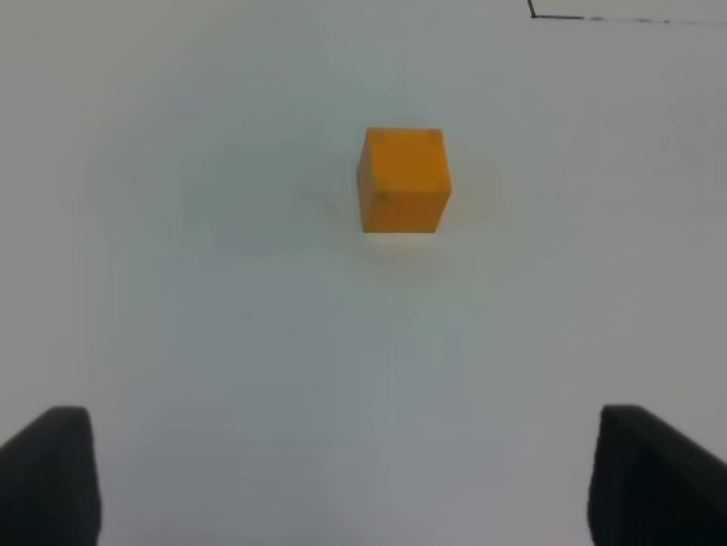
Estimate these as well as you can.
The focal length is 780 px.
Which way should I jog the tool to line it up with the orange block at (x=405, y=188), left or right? right
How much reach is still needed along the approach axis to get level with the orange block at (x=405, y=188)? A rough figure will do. 9 in
